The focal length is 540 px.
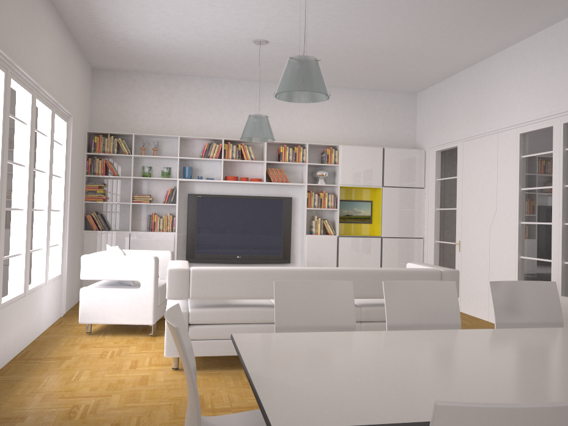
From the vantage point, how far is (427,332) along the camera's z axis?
2.78 metres

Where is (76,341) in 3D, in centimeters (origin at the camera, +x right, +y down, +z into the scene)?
(-206, 128, 545)

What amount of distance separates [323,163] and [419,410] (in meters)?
7.29

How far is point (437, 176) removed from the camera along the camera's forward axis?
8.62 m

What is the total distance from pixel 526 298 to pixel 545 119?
333cm

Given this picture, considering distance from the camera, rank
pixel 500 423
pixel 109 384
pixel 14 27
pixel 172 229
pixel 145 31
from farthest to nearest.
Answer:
pixel 172 229 → pixel 145 31 → pixel 14 27 → pixel 109 384 → pixel 500 423

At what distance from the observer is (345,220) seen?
9.02 meters

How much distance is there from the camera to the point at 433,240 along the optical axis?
28.3 ft

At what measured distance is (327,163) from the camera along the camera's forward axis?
344 inches

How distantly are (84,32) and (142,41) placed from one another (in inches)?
27.4

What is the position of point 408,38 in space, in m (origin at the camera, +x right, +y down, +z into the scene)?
(1.51, -2.12, 6.52)

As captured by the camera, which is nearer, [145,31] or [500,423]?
[500,423]

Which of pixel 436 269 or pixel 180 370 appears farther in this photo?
pixel 436 269

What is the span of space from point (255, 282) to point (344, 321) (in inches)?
62.2

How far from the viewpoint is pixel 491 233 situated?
7.01 meters

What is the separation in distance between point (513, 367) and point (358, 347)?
2.10 ft

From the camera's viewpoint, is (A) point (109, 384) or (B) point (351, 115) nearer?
(A) point (109, 384)

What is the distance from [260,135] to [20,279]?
305cm

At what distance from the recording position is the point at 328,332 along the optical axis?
8.93 ft

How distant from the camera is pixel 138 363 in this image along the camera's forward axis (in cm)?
473

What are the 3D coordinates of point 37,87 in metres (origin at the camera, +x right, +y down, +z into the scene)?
(-2.35, -1.20, 5.19)

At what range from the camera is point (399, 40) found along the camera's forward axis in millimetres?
6577

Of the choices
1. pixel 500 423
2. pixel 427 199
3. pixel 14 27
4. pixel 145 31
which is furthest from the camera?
pixel 427 199
